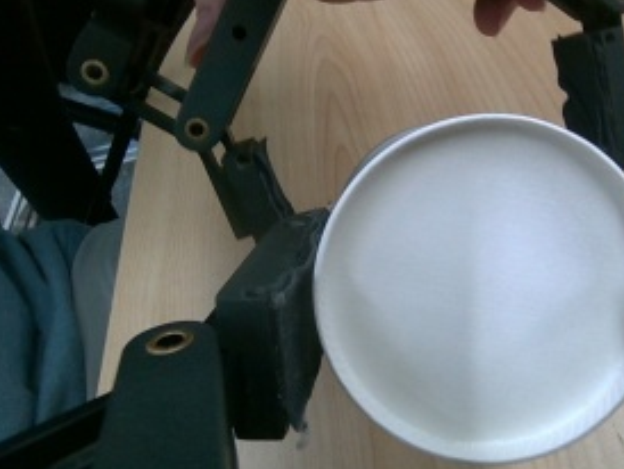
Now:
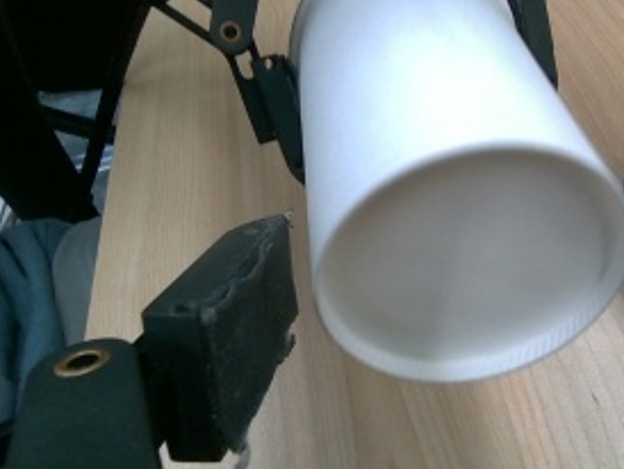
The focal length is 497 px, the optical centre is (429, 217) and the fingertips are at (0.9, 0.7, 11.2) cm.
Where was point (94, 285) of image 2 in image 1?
[115, 294]
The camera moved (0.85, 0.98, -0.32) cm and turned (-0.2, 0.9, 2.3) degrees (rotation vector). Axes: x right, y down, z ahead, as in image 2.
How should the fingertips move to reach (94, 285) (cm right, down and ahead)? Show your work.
Match in image 1: (115, 294)
Lens distortion: small
Corrected for the turn = (115, 294) rotated by (0.2, -0.9, -2.3) degrees = (108, 306)
Parallax in y = 306 - 285 = 21 px
Pixels from centre = 306 - 217 = 89 px
Depth = (focal length * move down - pixels from centre * move ahead) / parallax = (497 * 0.98 - 89 * (-0.32)) / 21 = (487.06 - (-28.48)) / 21 = 515.54 / 21 = 24.5 cm
Right of the camera ≈ -16.7 cm
Down from the camera ≈ 3.4 cm
Offset = (right, down, depth) - fingertips = (-16.7, 3.4, 24.5) - (0.9, 0.7, 11.2) = (-17.6, 2.7, 13.3) cm
Between the fingers? no
